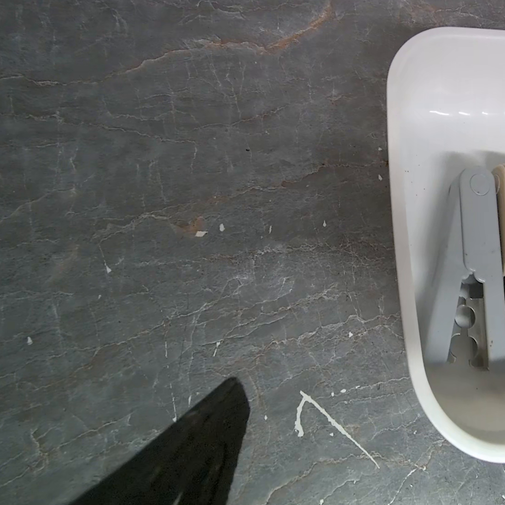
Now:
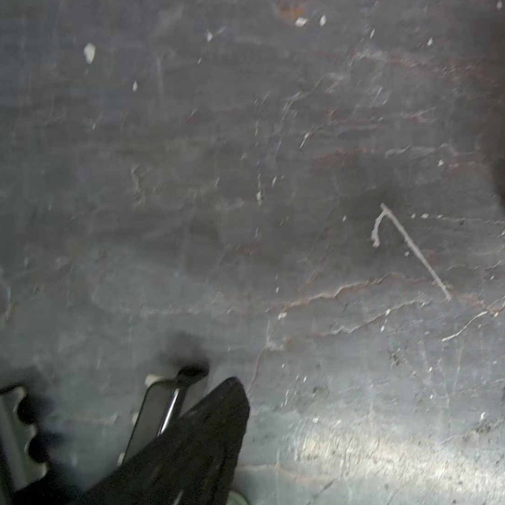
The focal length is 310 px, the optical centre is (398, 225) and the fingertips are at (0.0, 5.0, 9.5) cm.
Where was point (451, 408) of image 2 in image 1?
out of view
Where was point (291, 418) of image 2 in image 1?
out of view
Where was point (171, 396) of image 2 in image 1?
out of view
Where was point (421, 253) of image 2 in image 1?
[346, 430]
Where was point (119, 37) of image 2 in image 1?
[9, 293]
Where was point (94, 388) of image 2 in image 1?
out of view
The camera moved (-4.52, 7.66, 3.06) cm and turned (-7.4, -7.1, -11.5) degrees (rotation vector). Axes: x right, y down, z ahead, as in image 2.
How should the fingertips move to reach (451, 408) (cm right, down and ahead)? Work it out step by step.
In image 1: out of view, so can't triangulate
Depth ≈ 18.6 cm
Right of the camera ≈ 3.1 cm
Down from the camera ≈ 10.3 cm
Offset = (right, down, depth) - fingertips = (3.1, 10.3, 18.6) - (0.0, 5.0, 9.5) = (3.1, 5.3, 9.1) cm
Between the fingers? no
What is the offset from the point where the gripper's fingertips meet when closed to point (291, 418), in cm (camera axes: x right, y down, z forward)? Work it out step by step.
In image 1: out of view, so can't triangulate
Depth ≈ 17.8 cm
Right of the camera ≈ -6.2 cm
Down from the camera ≈ 10.4 cm
Offset = (right, down, depth) - fingertips = (-6.2, 10.4, 17.8) - (0.0, 5.0, 9.5) = (-6.2, 5.4, 8.3) cm
Between the fingers? no
